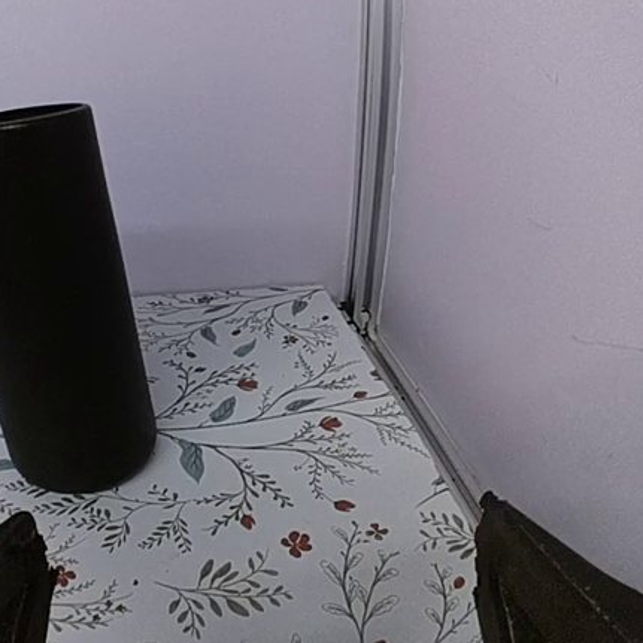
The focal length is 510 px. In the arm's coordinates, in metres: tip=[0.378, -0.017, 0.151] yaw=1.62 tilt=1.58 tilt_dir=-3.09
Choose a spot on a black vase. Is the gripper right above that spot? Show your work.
Black vase: at (51, 300)
Going straight down, the gripper lands: below the image
Error right in the image ≈ -0.096 m
Error up in the image ≈ 0.138 m
Image right, in the arm's axes = (cos(yaw), sin(yaw)) = (cos(1.62), sin(1.62)) = (-0.049, 0.999)
Image up, in the arm's axes = (-sin(yaw), cos(yaw)) = (-0.999, -0.049)
Move = error right × image right + error up × image up = -0.096 × (-0.049, 0.999) + 0.138 × (-0.999, -0.049) = (-0.133, -0.103) m
New position = tip + move = (0.378, -0.017) + (-0.133, -0.103) = (0.245, -0.120) m
Distance to move = √((-0.133)² + (-0.103)²) = 0.168 m
Lined up (within 0.02 m)? 0.168 ≥ 0.02, so no
